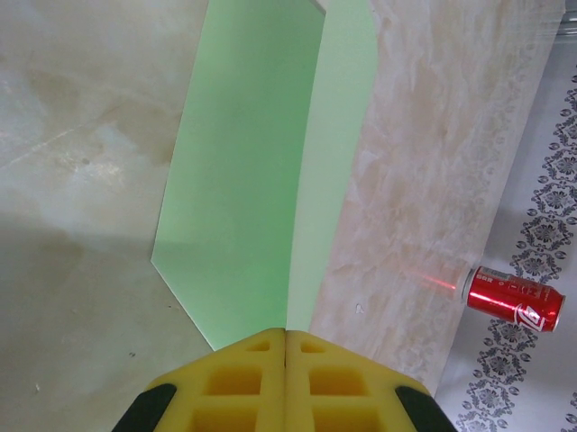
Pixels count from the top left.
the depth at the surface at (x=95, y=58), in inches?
3.2 inches

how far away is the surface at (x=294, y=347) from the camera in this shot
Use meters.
0.080 meters

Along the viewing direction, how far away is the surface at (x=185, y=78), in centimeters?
9.9 centimeters

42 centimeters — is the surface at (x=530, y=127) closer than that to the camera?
no

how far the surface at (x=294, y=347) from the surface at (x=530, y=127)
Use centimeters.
72.7 centimeters

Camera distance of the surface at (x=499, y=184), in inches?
21.0 inches

